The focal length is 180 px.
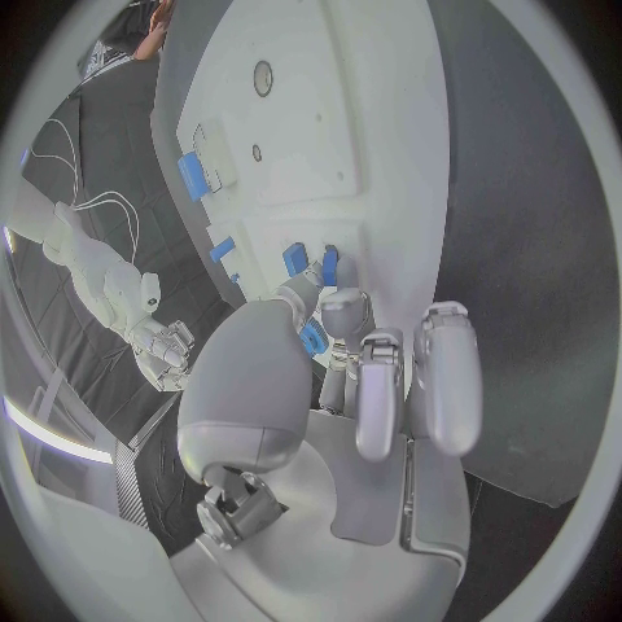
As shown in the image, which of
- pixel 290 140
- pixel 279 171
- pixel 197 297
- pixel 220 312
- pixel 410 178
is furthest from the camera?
pixel 220 312

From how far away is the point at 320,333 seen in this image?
21.8 centimetres

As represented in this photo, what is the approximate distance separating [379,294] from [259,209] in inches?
5.46

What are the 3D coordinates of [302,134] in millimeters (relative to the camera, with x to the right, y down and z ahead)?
(-7, -90, 87)

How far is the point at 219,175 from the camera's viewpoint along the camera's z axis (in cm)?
15.3

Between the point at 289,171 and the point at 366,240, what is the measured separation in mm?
68

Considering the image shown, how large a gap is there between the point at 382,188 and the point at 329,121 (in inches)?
1.66

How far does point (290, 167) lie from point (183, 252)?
1154 millimetres

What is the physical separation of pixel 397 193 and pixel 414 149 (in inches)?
0.85

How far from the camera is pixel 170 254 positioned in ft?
2.723

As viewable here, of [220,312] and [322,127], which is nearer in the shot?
[322,127]

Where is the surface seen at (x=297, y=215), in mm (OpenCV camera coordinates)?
(-14, -67, 140)

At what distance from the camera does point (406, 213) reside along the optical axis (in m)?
0.084

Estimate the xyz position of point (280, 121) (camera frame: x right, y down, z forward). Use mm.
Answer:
(-22, -104, 90)

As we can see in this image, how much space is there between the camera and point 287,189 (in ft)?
0.403

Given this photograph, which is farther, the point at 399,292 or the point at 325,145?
the point at 399,292

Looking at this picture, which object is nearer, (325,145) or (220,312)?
(325,145)

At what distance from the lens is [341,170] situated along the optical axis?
0.286 ft

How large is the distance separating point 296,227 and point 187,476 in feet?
3.752

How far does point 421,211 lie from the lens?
0.077 m

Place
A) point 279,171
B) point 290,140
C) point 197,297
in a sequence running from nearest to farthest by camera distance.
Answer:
point 290,140
point 279,171
point 197,297

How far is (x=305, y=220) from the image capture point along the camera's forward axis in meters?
0.133

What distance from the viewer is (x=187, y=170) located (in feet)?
0.601
